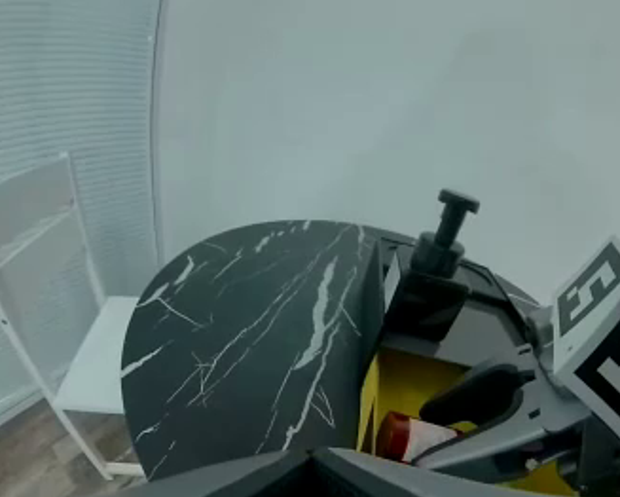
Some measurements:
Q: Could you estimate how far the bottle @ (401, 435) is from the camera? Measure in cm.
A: About 16.1 centimeters.
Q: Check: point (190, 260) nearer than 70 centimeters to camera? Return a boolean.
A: True
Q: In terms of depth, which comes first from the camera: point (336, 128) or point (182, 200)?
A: Point (336, 128).
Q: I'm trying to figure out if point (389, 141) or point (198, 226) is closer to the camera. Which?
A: Point (389, 141).
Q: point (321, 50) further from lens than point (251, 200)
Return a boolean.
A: False
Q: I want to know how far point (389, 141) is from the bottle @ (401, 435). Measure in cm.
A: About 77.2 centimeters.
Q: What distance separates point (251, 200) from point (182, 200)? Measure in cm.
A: About 31.0 centimeters.
